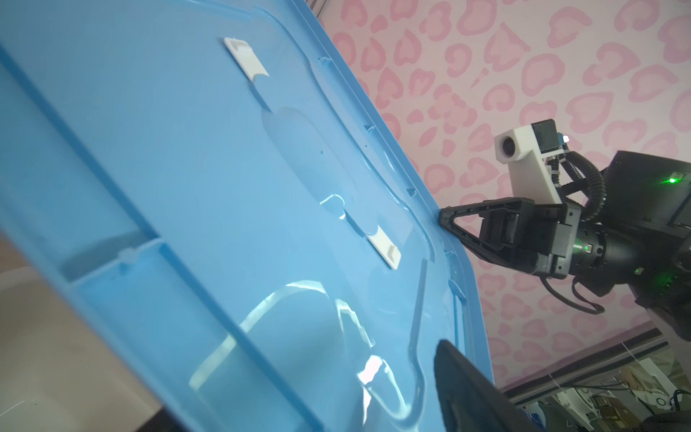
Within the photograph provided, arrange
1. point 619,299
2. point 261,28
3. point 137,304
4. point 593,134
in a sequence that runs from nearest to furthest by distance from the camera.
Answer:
1. point 137,304
2. point 261,28
3. point 593,134
4. point 619,299

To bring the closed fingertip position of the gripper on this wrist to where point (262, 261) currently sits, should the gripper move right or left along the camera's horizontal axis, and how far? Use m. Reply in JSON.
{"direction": "left", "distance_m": 0.026}

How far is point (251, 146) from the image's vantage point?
0.360 feet

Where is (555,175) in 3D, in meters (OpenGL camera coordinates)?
(0.226, 0.038, -0.247)

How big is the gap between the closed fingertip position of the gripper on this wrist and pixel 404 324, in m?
0.07

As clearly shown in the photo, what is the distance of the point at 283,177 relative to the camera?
0.383 feet

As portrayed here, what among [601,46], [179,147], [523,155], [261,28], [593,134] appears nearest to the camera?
[179,147]

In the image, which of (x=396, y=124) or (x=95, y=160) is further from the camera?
(x=396, y=124)

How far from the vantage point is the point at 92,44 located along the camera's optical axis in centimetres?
7.6

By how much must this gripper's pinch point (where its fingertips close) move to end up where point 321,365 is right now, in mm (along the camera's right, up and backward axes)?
(-5, -5, -3)

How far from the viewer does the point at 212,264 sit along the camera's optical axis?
0.243 ft

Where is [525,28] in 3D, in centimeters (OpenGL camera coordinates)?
(37.2, 34.3, -47.1)

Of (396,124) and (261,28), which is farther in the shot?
(396,124)

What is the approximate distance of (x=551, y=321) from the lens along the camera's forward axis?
60.9 centimetres

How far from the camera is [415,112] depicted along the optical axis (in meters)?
0.57

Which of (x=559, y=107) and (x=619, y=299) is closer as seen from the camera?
(x=559, y=107)

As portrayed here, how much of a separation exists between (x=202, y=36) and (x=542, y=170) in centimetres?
30.4

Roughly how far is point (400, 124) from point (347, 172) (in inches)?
19.01

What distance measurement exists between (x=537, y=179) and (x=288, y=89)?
259 millimetres

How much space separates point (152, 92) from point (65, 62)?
0.067ft

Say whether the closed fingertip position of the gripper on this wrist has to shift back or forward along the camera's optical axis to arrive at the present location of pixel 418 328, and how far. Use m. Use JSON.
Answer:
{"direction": "forward", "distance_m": 0.058}

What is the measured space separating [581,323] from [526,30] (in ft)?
2.10

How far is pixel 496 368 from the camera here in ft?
2.28

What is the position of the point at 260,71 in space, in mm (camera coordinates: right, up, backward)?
(-44, 78, -140)

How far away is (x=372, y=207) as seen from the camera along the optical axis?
17.6 centimetres

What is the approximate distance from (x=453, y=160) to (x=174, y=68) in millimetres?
600

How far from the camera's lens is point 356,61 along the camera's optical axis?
578 millimetres
